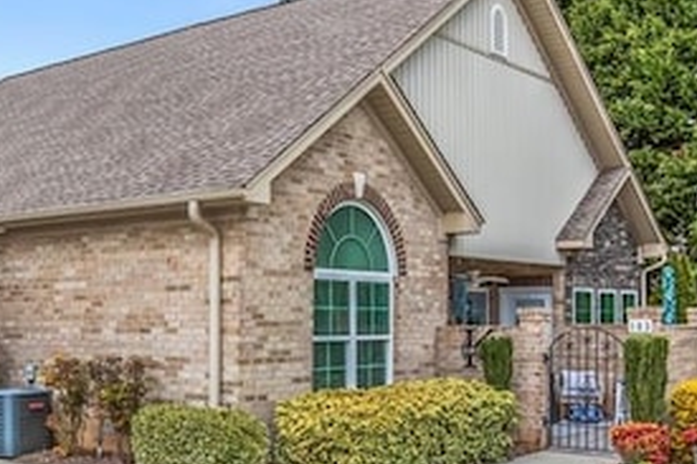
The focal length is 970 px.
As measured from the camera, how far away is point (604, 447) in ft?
45.6

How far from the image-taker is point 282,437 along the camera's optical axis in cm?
1078

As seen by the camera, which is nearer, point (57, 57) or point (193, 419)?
point (193, 419)

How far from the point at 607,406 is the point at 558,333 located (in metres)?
1.35

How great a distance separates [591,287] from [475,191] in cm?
453

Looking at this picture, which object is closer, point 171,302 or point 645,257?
point 171,302

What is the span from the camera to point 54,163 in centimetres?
1389

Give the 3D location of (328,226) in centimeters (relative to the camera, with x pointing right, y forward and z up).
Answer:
(-28, 1252, 6)

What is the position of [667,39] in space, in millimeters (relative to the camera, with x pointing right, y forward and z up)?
(6861, 23227, 4180)

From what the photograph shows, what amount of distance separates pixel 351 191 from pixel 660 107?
12.7 meters

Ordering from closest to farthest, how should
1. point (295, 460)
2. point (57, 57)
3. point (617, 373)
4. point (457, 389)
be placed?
point (295, 460) → point (457, 389) → point (617, 373) → point (57, 57)

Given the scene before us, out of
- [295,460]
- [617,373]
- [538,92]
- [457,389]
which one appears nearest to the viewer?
[295,460]

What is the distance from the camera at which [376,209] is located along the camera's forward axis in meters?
13.3

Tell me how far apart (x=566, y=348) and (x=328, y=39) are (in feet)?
20.8

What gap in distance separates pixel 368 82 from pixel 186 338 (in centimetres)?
391

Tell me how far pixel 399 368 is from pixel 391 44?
462 centimetres

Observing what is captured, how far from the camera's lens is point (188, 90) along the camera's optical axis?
14.7 metres

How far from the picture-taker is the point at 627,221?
838 inches

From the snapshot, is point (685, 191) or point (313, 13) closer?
point (313, 13)

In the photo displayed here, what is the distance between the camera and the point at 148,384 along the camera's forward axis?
11.6 meters

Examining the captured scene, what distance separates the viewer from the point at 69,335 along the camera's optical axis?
12469mm

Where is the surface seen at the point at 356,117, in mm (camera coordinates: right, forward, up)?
(61, 12899, 1461)

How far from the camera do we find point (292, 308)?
11.8 meters
